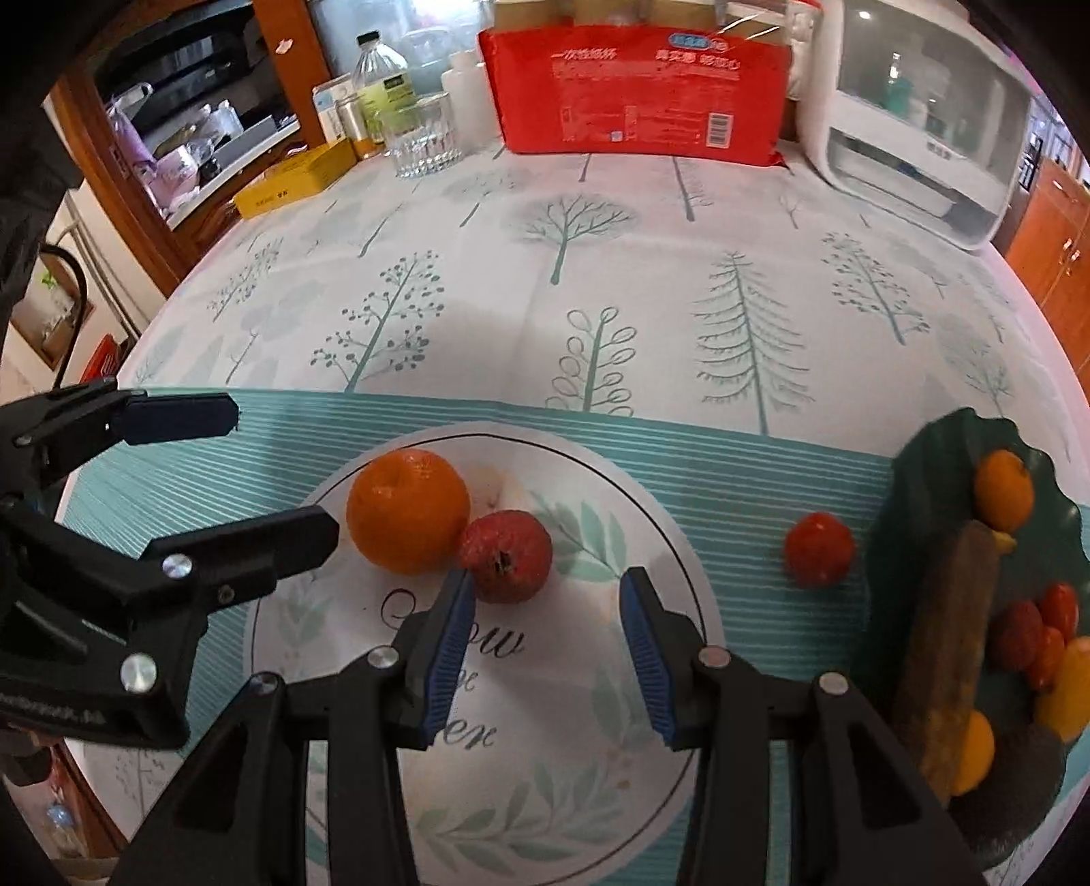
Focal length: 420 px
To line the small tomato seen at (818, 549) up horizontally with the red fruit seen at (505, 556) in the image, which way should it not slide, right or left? right
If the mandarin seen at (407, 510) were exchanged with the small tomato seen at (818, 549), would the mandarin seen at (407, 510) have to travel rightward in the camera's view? yes
